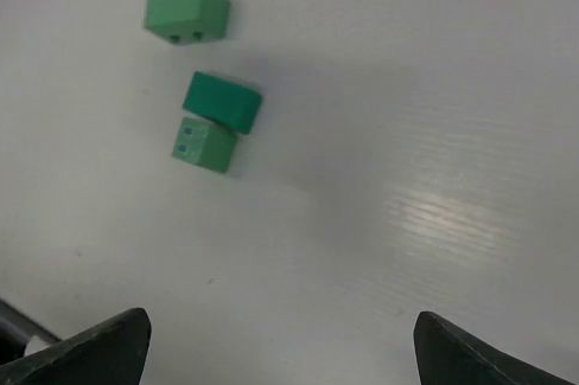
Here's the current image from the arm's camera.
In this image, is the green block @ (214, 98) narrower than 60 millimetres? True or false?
True

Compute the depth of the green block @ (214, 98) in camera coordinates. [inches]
Its depth is about 13.1 inches.

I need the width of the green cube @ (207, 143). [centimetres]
4.0 centimetres or so.

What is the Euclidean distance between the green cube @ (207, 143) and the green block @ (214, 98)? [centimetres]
They're about 3.9 centimetres apart.

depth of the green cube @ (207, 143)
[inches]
It's about 12.6 inches away.

